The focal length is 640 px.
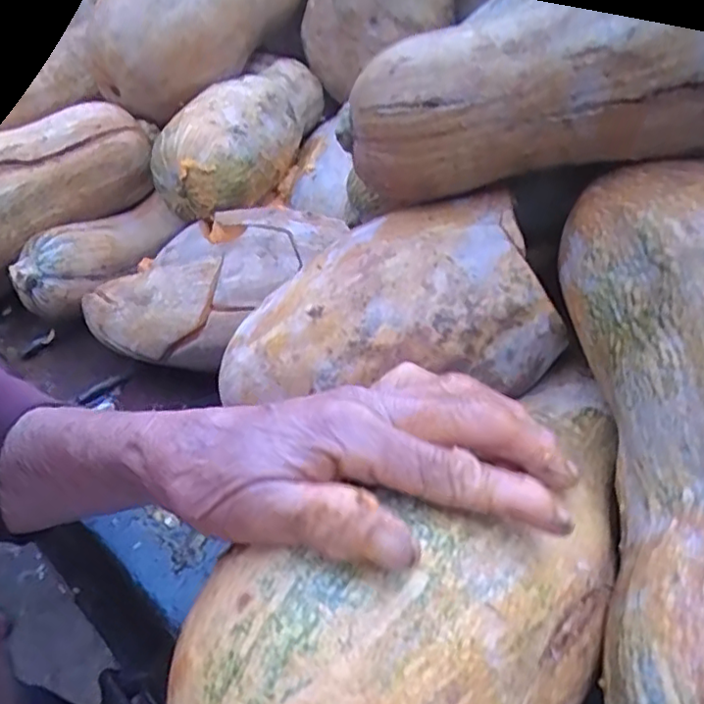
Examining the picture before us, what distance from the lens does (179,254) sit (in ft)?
1.774

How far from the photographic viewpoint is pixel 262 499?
0.758 feet

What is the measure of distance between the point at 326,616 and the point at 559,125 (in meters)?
0.270

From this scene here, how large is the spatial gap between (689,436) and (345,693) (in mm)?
178

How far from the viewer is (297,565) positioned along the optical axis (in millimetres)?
228

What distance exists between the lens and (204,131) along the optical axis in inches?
21.26

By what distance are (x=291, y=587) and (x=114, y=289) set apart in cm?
37.2

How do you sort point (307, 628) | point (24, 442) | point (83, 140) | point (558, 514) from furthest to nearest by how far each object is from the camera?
point (83, 140), point (24, 442), point (558, 514), point (307, 628)

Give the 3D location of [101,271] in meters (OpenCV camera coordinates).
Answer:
(-0.223, -0.072, 0.568)

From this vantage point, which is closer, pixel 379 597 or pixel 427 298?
pixel 379 597

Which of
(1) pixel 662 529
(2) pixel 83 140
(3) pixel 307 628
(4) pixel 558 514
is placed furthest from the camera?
(2) pixel 83 140

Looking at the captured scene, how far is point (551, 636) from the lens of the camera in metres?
0.239

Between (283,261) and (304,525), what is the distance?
0.992 ft

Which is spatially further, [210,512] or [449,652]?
[210,512]

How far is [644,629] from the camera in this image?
0.230 metres

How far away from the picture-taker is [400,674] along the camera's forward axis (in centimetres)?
20.6

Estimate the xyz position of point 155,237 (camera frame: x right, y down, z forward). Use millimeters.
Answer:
(-189, -110, 616)

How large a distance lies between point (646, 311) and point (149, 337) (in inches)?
13.98

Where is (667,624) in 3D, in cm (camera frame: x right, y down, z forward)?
(11.1, 9.6, 22.5)

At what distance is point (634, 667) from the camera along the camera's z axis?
0.737ft

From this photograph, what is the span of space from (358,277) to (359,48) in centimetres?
38.1

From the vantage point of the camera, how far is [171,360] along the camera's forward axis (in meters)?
0.504

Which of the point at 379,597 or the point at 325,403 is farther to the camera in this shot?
the point at 325,403
